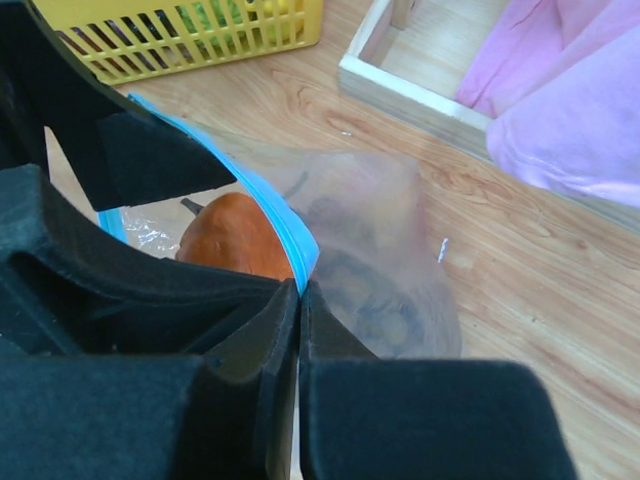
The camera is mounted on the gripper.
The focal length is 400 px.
- the spot at 550,231 z distance from camera: 39.3 centimeters.
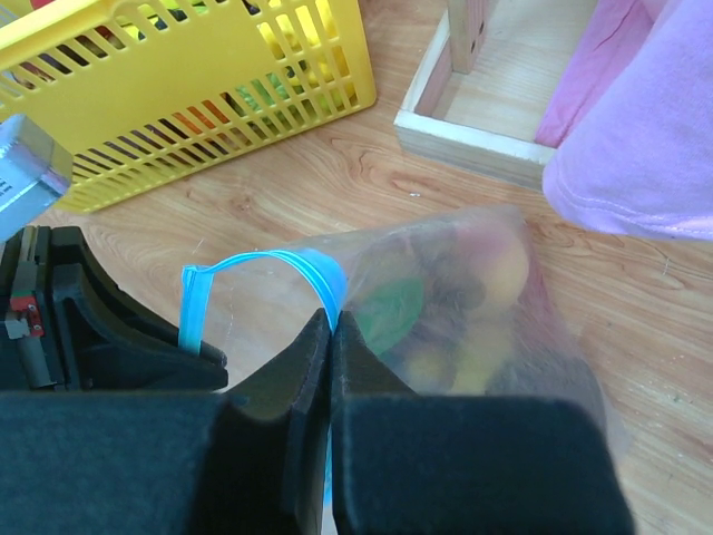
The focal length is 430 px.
- the spot at 241,356 z distance from camera: 41.6 centimeters.
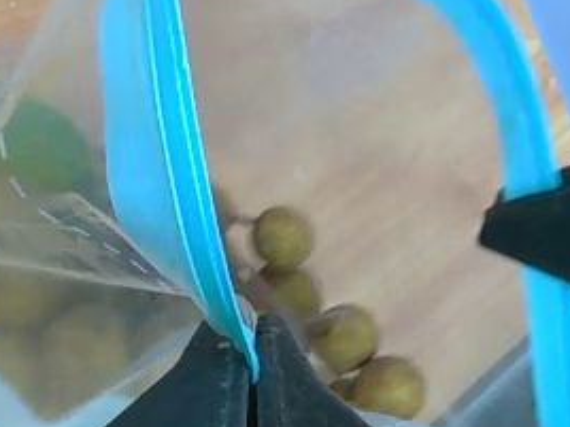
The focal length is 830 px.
- the spot at 539,173 z distance from camera: 20.4 centimeters.
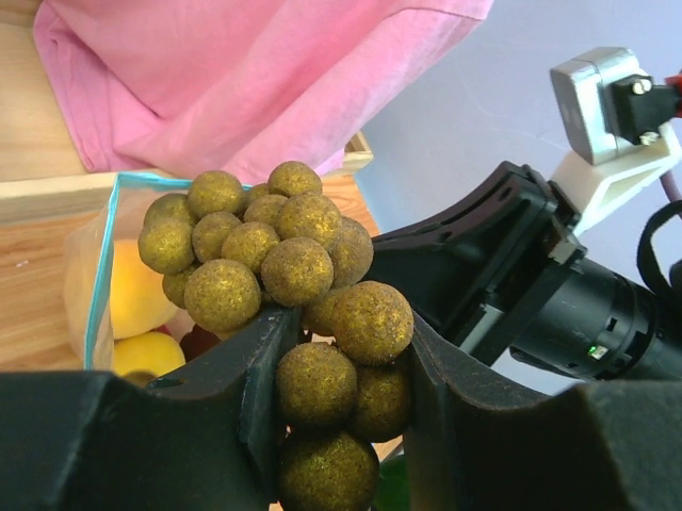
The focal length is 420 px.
- the spot at 207,68 z distance from camera: 39.5 centimeters.
